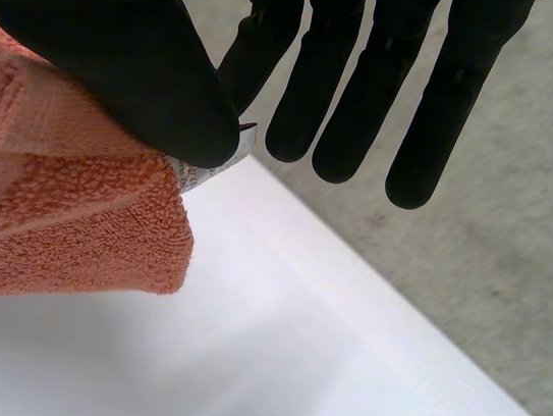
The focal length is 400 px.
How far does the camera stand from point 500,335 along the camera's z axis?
597 mm

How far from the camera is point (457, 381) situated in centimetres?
56.1

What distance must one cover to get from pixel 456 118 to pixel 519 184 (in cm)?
51.3

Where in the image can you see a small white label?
[197,174]

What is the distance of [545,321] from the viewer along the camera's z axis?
22.04 inches

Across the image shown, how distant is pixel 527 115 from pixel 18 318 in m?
0.613

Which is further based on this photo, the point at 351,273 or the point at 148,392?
the point at 351,273

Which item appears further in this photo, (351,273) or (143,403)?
(351,273)

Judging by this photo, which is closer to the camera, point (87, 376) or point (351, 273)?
point (87, 376)

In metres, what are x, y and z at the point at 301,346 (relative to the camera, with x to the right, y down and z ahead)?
(0.029, 0.158, 0.463)

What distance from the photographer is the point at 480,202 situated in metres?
0.576

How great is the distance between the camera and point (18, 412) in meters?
0.280

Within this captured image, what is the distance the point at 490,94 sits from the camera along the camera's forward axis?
539 mm

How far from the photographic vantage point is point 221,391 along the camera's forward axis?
36.9cm

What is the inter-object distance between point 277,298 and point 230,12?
0.553 m

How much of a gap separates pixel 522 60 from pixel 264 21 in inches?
20.33

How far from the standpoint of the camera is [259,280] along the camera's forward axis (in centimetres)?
51.0

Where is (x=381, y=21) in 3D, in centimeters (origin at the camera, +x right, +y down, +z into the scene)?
(3.2, -5.7, 12.1)
